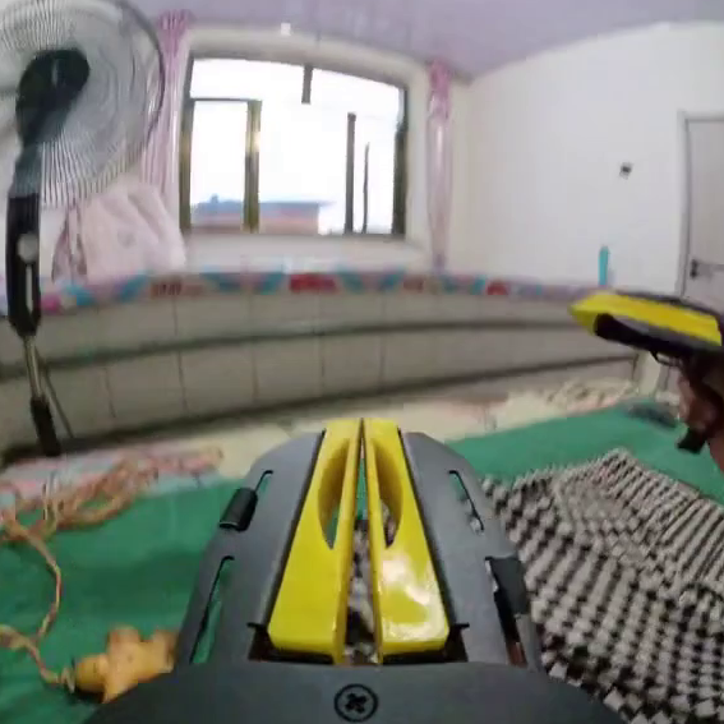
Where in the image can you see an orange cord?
(58, 499)

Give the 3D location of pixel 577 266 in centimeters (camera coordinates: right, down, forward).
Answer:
(160.6, -78.1, 241.7)

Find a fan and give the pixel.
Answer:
[45,105]

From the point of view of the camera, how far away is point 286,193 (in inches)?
111.53

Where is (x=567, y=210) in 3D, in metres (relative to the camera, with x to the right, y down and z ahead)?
(1.552, -1.232, 2.425)

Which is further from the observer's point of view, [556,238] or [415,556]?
[556,238]

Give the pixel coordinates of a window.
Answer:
(296,147)

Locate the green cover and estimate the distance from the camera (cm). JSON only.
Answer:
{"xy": [134, 559], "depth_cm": 31.3}

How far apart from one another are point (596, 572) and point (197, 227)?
118.66 inches

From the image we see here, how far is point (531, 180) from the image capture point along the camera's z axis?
2664mm

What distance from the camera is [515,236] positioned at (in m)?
2.888

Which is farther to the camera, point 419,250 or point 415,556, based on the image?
point 419,250

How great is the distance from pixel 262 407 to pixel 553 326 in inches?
52.22

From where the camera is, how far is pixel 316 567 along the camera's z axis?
69mm

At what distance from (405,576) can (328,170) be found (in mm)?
3364

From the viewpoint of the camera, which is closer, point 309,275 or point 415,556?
point 415,556

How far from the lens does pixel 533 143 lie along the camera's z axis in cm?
258.5

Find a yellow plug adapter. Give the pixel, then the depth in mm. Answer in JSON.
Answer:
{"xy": [121, 658], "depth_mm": 179}

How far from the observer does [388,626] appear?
0.056 metres

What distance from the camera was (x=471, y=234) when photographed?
3307mm

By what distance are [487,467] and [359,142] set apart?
329.6cm

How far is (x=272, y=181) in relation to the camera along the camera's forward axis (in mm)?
2755

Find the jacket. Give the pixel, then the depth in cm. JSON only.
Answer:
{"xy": [663, 603], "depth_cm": 22.6}
